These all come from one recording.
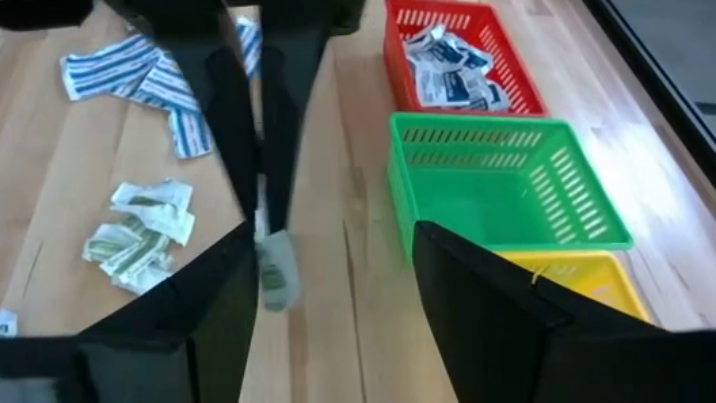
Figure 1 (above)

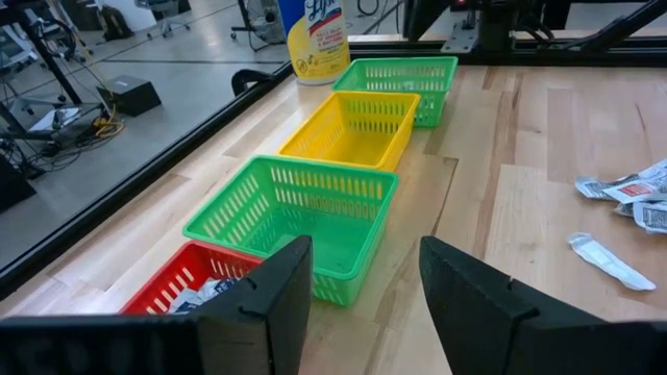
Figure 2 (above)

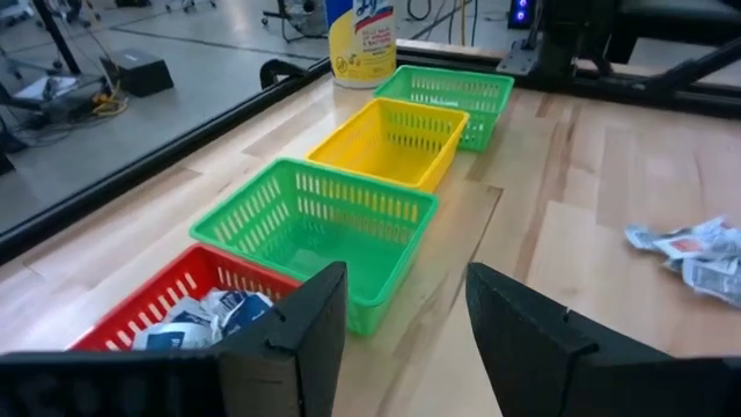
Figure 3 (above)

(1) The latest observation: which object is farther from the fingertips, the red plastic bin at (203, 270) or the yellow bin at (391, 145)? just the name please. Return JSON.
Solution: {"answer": "yellow bin"}
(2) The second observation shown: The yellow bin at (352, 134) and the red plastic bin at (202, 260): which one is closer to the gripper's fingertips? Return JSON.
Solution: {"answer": "red plastic bin"}
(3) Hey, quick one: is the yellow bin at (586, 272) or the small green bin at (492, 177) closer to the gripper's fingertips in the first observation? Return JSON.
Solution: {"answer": "yellow bin"}
